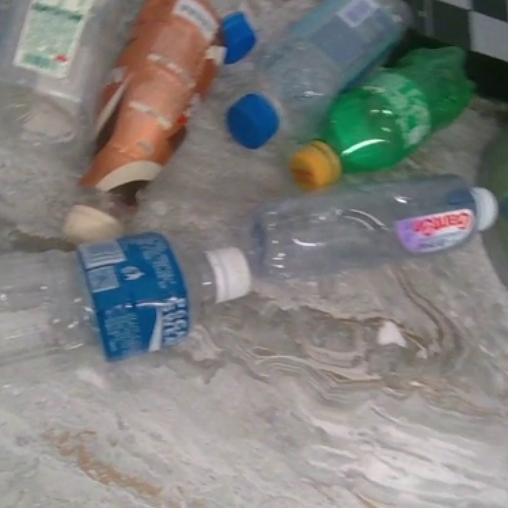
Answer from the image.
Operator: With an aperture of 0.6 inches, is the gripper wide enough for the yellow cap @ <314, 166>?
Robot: No.
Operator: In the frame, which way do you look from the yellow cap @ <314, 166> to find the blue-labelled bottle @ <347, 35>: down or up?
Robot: Up.
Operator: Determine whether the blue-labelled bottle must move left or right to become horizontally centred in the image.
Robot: Left.
